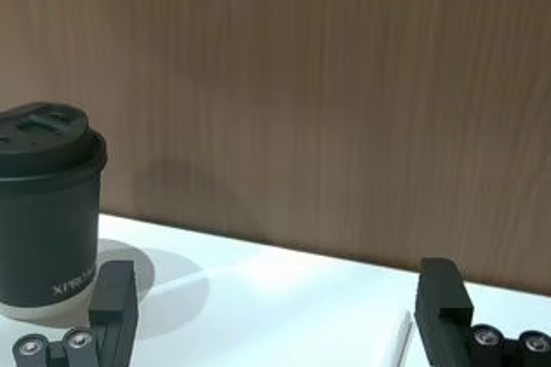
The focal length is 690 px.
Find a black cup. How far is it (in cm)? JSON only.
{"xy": [25, 166], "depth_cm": 35.0}
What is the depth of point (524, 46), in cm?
37.2
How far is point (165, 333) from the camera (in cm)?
38.5
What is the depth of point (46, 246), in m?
0.369
